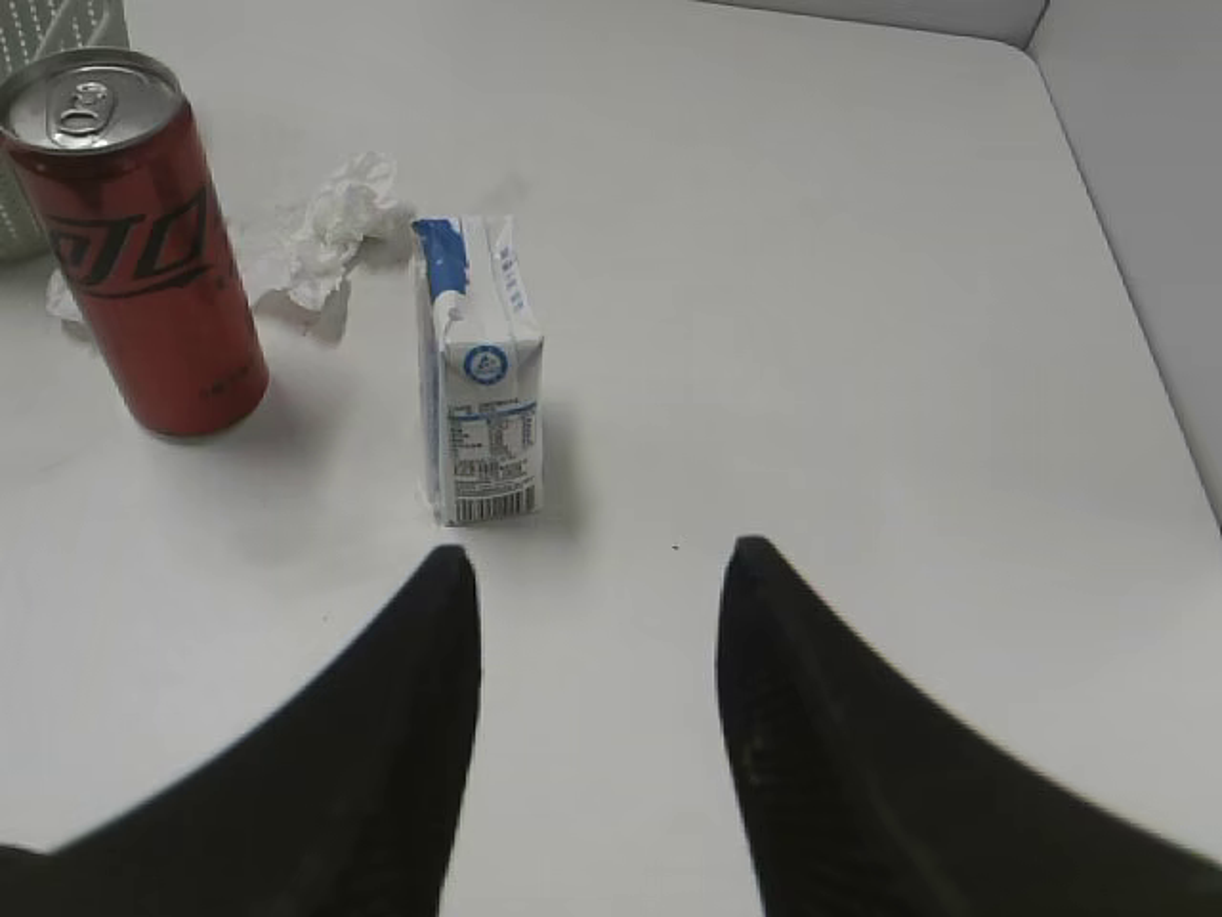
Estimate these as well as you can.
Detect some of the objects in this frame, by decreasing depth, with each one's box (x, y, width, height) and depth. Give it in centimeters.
1. crumpled white tissue: [46, 151, 366, 172]; 43.4 cm
2. white milk carton: [412, 218, 132, 307]; 29.4 cm
3. red soda can: [0, 48, 269, 388]; 27.7 cm

